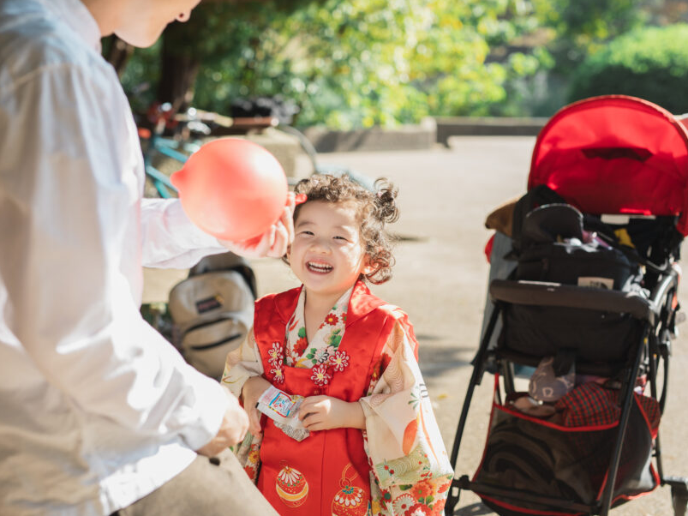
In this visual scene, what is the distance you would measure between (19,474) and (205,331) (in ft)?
10.8

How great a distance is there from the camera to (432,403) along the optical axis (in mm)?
4871

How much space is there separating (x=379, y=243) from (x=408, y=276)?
485cm

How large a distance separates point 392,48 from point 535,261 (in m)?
11.8

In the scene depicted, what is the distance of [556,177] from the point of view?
388 centimetres

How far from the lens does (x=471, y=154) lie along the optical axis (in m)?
15.8

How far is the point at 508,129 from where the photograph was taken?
19.1m

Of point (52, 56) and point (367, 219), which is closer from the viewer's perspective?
point (52, 56)

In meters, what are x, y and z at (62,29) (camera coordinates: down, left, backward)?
(-0.38, 0.46, -1.40)

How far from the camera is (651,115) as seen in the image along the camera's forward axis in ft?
11.9

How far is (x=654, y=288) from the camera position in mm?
3433

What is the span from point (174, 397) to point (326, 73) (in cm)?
1323

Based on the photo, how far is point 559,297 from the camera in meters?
3.10

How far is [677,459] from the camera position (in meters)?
4.26

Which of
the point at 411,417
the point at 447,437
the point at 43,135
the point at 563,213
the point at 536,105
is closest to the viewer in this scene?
the point at 43,135

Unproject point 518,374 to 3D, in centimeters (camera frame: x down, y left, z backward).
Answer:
(53, -80, -395)

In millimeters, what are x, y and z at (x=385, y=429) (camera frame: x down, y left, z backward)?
(499, -122, -2496)

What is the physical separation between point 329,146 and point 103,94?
13311 millimetres

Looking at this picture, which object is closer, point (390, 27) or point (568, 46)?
point (390, 27)

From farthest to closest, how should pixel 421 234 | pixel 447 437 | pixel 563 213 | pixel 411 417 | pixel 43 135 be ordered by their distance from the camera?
pixel 421 234, pixel 447 437, pixel 563 213, pixel 411 417, pixel 43 135

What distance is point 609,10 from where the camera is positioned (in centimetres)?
2645

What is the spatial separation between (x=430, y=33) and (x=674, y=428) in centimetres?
1189
